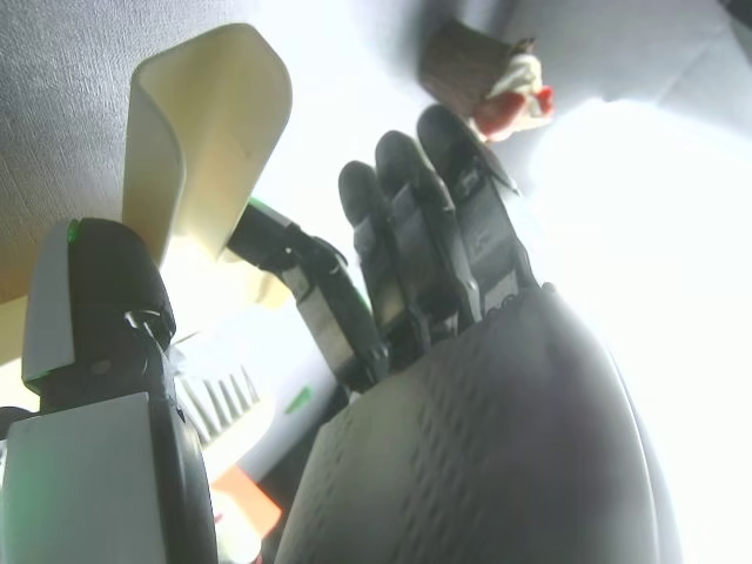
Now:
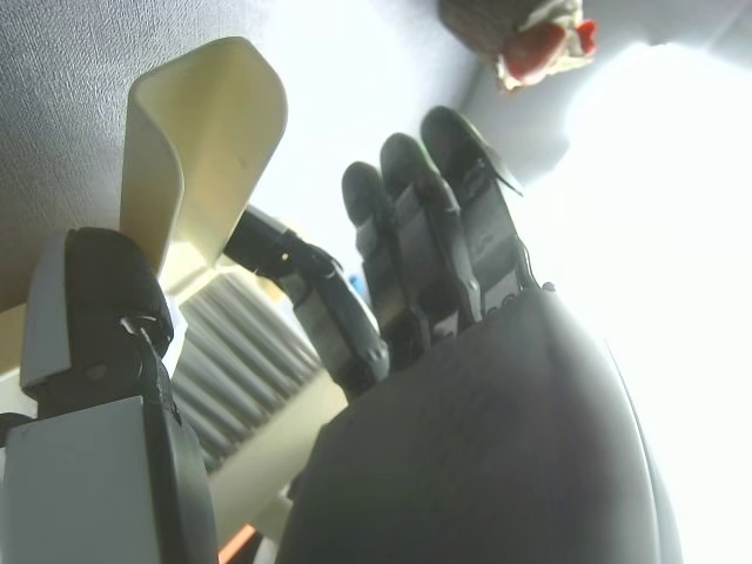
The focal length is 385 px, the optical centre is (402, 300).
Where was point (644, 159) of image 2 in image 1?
[606, 197]
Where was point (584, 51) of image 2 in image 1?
[543, 112]
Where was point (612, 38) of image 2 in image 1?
[571, 94]
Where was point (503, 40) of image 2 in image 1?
[472, 105]
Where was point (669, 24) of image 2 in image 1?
[619, 83]
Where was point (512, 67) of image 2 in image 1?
[481, 127]
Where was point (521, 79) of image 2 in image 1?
[489, 136]
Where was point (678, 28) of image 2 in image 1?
[628, 87]
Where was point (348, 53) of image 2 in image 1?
[338, 119]
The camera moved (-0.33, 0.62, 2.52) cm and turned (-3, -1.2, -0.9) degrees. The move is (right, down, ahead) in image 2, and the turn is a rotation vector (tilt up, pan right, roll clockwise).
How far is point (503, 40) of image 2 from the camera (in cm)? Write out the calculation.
In image 1: (472, 105)
Lens distortion: small
Corrected for the turn = (472, 105) rotated by (3, 1.2, 0.9) degrees = (486, 79)
Disparity in y = 79 - 40 = 39 px
Pixels from centre = 79 - 300 = -221 px
Depth = (focal length · move down - pixels from centre · move ahead) / disparity = (385 · 0.62 - (-221) · 2.52) / 39 = (238.7 - (-556.92)) / 39 = 795.62 / 39 = 20.4 cm
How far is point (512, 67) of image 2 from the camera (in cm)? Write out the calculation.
In image 1: (481, 127)
Lens distortion: small
Corrected for the turn = (481, 127) rotated by (3, 1.2, 0.9) degrees = (495, 103)
Disparity in y = 103 - 67 = 36 px
Pixels from centre = 103 - 300 = -197 px
Depth = (focal length · move down - pixels from centre · move ahead) / disparity = (385 · 0.62 - (-197) · 2.52) / 36 = (238.7 - (-496.44)) / 36 = 735.14 / 36 = 20.4 cm
